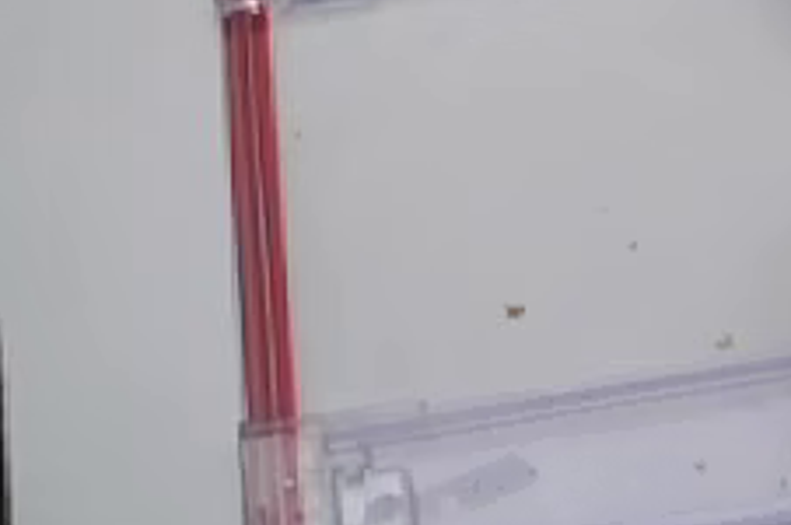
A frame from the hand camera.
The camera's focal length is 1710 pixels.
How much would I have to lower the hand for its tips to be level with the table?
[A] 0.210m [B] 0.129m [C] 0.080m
A

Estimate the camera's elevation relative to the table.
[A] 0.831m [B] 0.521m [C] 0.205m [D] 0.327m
D

